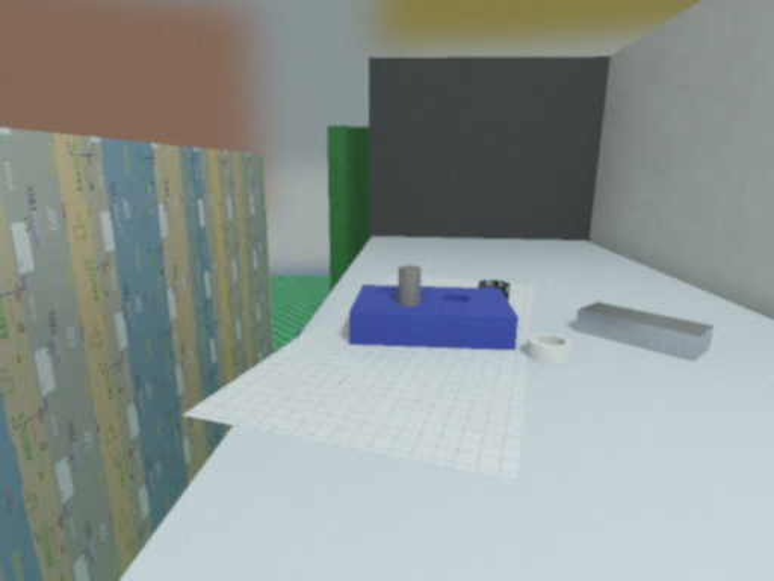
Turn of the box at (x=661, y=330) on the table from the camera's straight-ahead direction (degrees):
43 deg
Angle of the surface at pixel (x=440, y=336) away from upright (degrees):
0 deg
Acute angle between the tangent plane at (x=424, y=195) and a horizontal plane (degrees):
90 deg
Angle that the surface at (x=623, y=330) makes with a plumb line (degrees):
0 deg
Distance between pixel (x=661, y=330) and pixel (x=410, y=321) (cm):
29.0 centimeters
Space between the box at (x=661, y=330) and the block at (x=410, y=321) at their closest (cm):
9.3 centimeters
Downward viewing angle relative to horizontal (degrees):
14 deg
